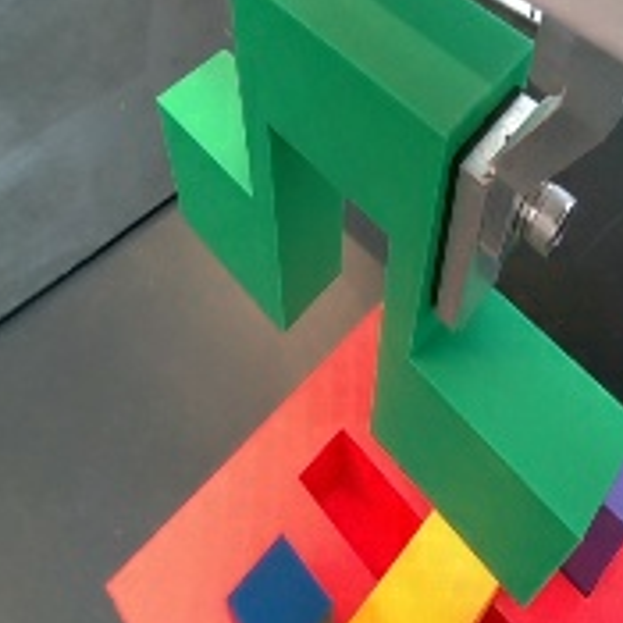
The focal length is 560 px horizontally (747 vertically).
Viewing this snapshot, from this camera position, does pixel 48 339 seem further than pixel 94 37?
No

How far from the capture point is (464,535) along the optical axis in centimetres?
16.0

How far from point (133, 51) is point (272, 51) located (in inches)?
15.60

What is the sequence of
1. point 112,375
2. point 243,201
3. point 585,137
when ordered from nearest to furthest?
1. point 585,137
2. point 243,201
3. point 112,375

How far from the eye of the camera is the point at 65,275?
1.477ft

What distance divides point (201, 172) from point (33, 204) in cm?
30.5

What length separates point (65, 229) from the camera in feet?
1.46

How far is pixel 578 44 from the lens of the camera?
0.09 m

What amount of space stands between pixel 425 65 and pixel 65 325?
15.07 inches

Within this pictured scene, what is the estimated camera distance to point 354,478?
332mm

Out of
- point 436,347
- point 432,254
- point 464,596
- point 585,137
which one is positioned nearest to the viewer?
point 585,137

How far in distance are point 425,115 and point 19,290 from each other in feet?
1.34

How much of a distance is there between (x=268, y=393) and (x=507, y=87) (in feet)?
0.98

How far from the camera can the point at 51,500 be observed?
0.35m

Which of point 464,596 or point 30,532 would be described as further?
point 30,532

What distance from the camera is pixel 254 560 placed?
27.7cm

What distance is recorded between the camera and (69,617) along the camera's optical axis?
0.32 metres

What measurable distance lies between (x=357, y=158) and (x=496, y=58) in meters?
0.03

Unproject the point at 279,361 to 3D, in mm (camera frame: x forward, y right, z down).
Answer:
(401, -23, 27)

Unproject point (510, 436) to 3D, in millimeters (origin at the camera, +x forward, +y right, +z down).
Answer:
(130, 48, 22)

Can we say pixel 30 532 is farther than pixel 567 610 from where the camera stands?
Yes

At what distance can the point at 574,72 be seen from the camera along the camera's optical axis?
0.09 m

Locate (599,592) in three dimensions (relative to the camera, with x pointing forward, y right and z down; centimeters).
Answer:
(26.2, 14.0, 10.2)
